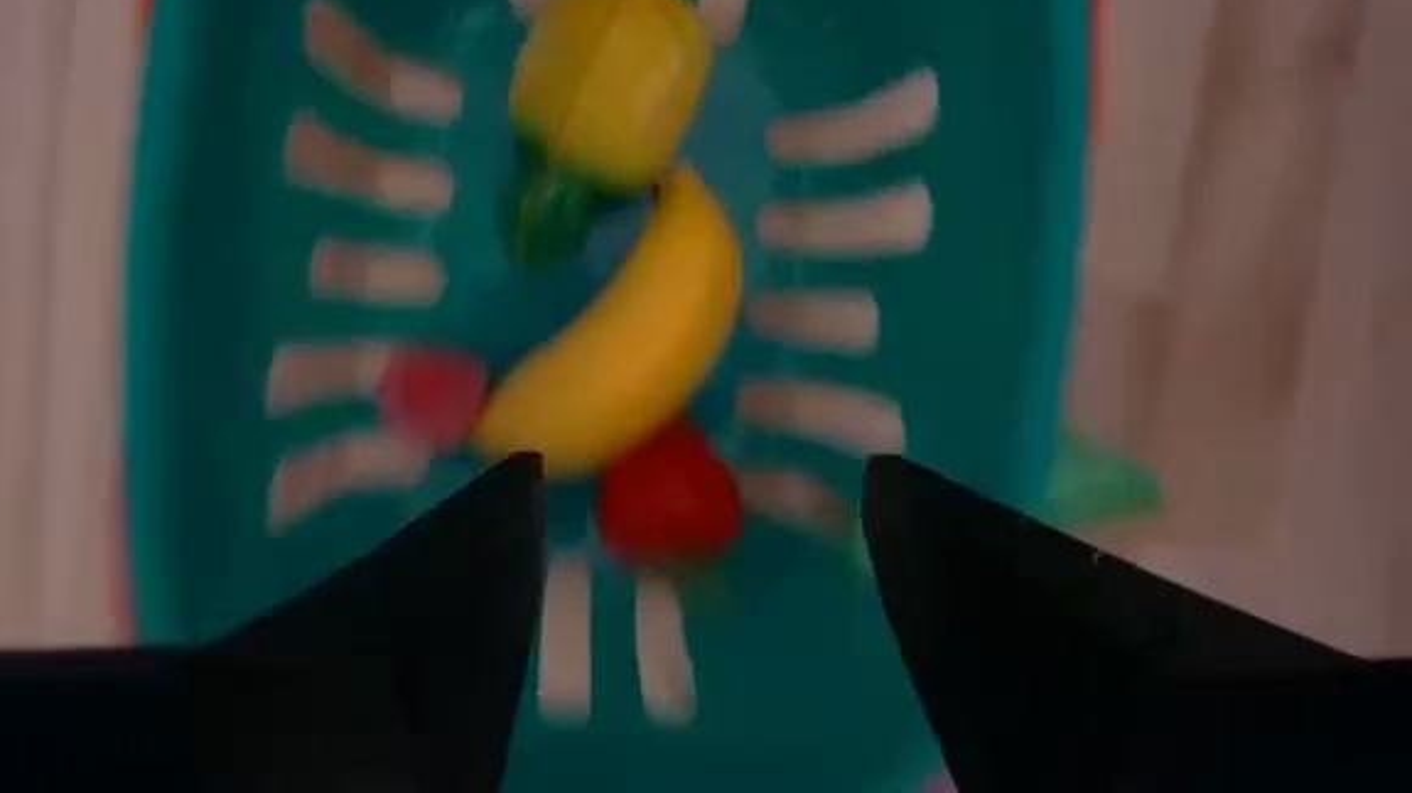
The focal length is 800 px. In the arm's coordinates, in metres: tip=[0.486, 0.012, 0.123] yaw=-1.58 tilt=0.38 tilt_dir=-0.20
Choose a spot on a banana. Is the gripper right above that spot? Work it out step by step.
Banana: at (607, 379)
Spot straight below the gripper: (648, 447)
Offset right in the image ≈ -0.010 m
Offset up in the image ≈ 0.016 m
Image right, in the arm's axes = (cos(yaw), sin(yaw)) = (cos(-1.58), sin(-1.58)) = (-0.009, -1.000)
Image up, in the arm's axes = (-sin(yaw), cos(yaw)) = (1.000, -0.009)
Move = offset right × image right + offset up × image up = -0.010 × (-0.009, -1.000) + 0.016 × (1.000, -0.009) = (0.016, 0.010) m
New position = tip + move = (0.486, 0.012) + (0.016, 0.010) = (0.502, 0.022) m
Distance to move = √(0.016² + 0.010²) = 0.019 m
Lined up (within 0.02 m)? 0.019 < 0.02, so yes
